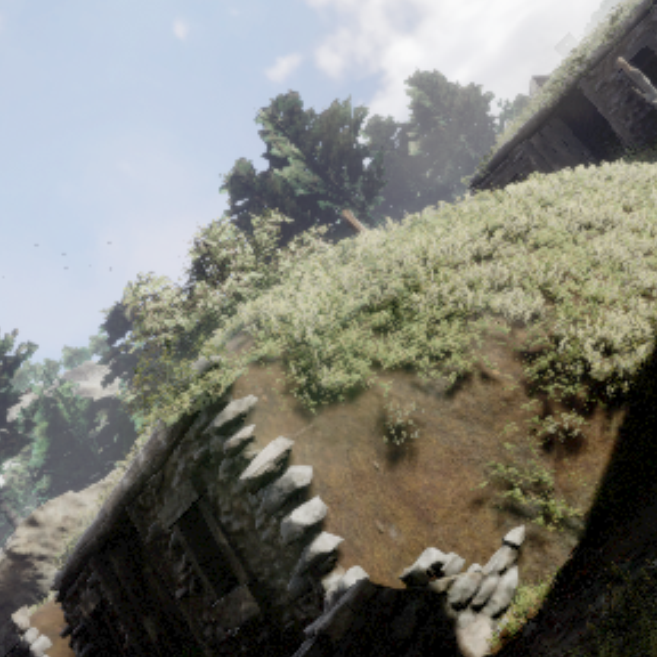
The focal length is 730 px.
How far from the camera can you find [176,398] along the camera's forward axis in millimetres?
6259

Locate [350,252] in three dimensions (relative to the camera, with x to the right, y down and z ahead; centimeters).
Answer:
(28, -92, 824)

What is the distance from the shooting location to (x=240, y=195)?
38.6 metres

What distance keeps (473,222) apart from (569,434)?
3285 millimetres

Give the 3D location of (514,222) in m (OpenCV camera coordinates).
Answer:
(2.22, -1.29, 8.32)

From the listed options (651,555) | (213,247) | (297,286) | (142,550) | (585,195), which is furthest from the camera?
(213,247)

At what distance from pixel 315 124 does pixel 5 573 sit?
24528mm

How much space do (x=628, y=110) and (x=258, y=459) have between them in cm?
1498

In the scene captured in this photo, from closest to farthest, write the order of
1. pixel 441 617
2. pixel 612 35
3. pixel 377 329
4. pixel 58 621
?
pixel 441 617 < pixel 377 329 < pixel 58 621 < pixel 612 35

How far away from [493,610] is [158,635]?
6.79 meters

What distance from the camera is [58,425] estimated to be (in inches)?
1836

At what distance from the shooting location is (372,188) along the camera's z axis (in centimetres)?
3753

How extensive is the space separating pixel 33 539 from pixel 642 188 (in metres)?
20.5

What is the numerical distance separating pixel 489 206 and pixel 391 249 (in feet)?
5.67

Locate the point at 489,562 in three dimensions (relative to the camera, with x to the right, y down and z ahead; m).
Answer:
(1.25, 1.69, 5.78)

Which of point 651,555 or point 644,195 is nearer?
point 651,555

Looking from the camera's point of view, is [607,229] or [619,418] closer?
[619,418]

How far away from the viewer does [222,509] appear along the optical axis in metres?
7.21

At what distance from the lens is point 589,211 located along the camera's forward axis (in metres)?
8.58

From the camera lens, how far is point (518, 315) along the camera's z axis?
23.1 ft

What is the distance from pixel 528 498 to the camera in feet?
19.7

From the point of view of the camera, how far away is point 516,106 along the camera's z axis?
224 feet

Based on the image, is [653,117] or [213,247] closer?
[653,117]
